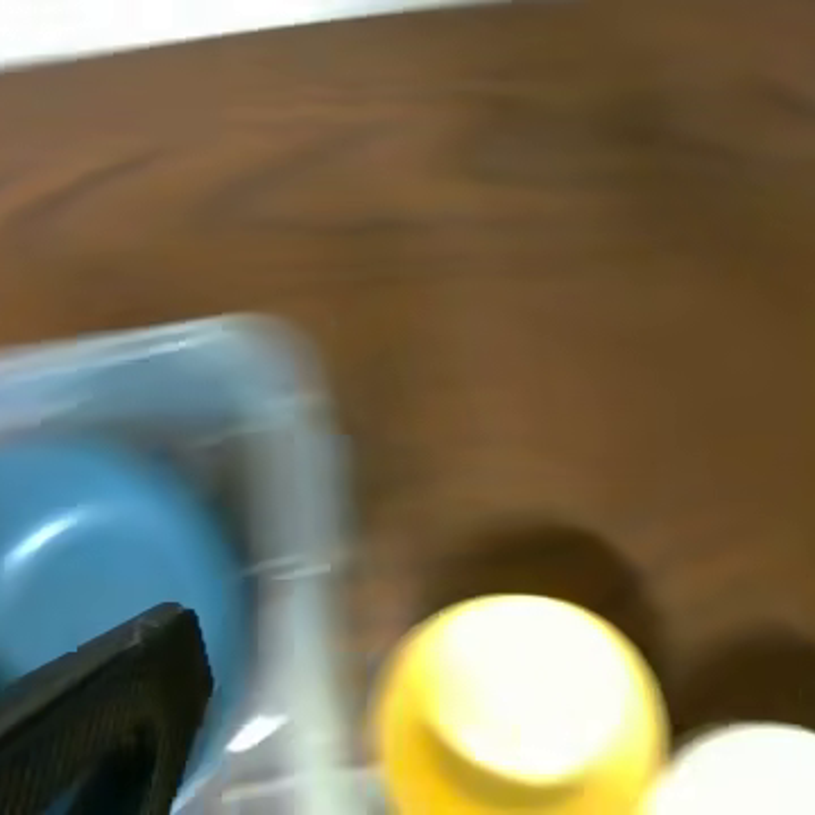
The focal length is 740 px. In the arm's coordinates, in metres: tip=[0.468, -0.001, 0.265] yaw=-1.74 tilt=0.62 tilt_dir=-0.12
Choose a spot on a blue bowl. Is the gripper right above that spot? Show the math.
Blue bowl: at (55, 533)
Spot straight below the gripper: (527, 577)
Error right in the image ~ -0.233 m
Error up in the image ~ 0.021 m
Image right, in the arm's axes = (cos(yaw), sin(yaw)) = (cos(-1.74), sin(-1.74)) = (-0.168, -0.986)
Image up, in the arm's axes = (-sin(yaw), cos(yaw)) = (0.986, -0.168)
Move = error right * image right + error up * image up = -0.233 * (-0.168, -0.986) + 0.021 * (0.986, -0.168) = (0.060, 0.226) m
Target = tip + move = (0.468, -0.001) + (0.060, 0.226) = (0.528, 0.225) m
Length of the move = sqrt(0.060**2 + 0.226**2) = 0.234 m
Lined up (within 0.02 m)? 0.234 >= 0.02, so no
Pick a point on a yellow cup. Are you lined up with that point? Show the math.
Yellow cup: at (519, 716)
Spot straight below the gripper: (527, 577)
Error right in the image ~ -0.004 m
Error up in the image ~ -0.066 m
Image right, in the arm's axes = (cos(yaw), sin(yaw)) = (cos(-1.74), sin(-1.74)) = (-0.168, -0.986)
Image up, in the arm's axes = (-sin(yaw), cos(yaw)) = (0.986, -0.168)
Move = error right * image right + error up * image up = -0.004 * (-0.168, -0.986) + (-0.066) * (0.986, -0.168) = (-0.064, 0.015) m
Target = tip + move = (0.468, -0.001) + (-0.064, 0.015) = (0.404, 0.014) m
Length of the move = sqrt((-0.064)**2 + 0.015**2) = 0.066 m
Lined up (within 0.02 m)? 0.066 >= 0.02, so no
